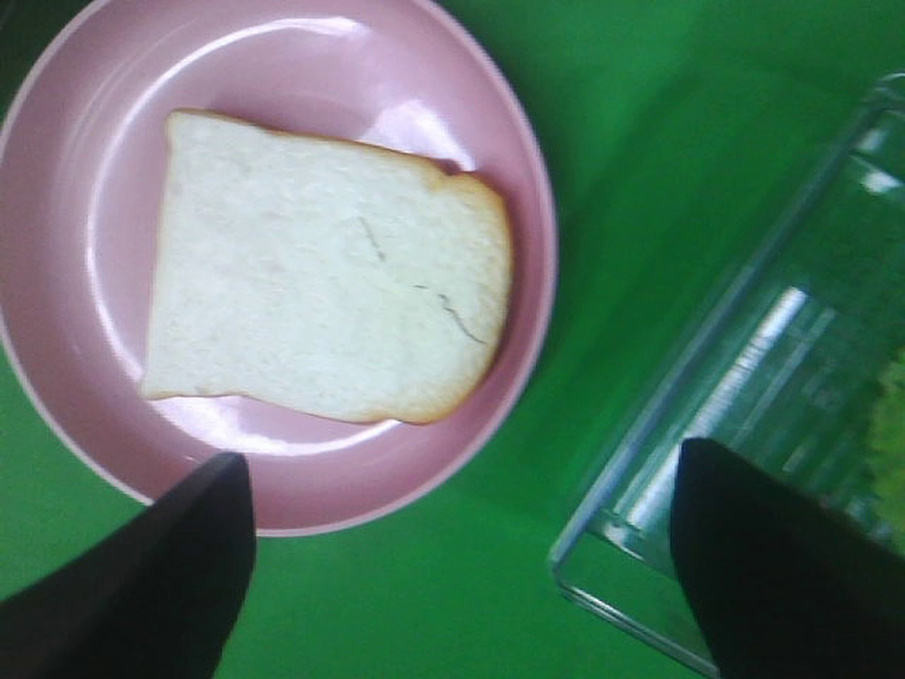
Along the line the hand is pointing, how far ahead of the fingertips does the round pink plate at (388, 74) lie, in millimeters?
About 164 millimeters.
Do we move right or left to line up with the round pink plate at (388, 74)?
Looks like left.
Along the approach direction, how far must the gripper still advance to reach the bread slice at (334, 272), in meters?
Around 0.140 meters forward.
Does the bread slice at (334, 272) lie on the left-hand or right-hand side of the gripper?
The answer is left.
